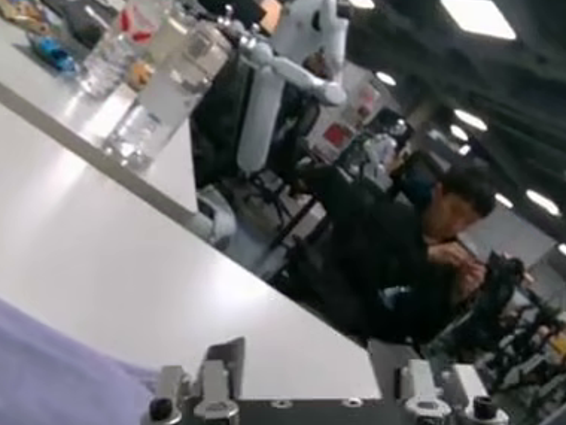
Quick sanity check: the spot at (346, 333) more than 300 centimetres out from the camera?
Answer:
No
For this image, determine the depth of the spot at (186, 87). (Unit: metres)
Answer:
About 0.642 metres
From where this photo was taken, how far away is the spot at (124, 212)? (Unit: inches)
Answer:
About 20.8 inches
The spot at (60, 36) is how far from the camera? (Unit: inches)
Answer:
About 33.7 inches
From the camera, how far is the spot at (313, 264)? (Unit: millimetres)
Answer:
About 1411 millimetres
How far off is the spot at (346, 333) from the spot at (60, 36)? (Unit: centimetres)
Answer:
About 114.0 centimetres
